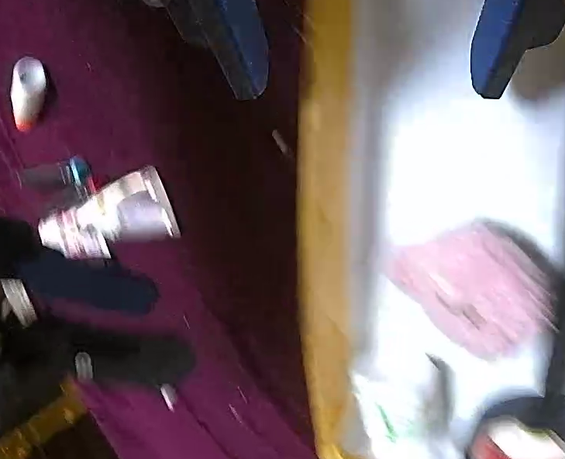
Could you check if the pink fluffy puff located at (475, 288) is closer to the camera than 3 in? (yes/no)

no

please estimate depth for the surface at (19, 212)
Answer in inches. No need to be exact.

19 in

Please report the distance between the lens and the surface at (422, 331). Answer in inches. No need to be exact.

8 in

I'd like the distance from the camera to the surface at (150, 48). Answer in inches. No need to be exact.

9 in

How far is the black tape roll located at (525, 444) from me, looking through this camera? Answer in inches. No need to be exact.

7 in

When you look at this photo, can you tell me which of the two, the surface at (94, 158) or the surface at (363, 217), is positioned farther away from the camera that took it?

the surface at (94, 158)

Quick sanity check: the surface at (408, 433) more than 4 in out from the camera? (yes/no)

yes

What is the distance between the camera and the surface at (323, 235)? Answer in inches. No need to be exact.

7 in

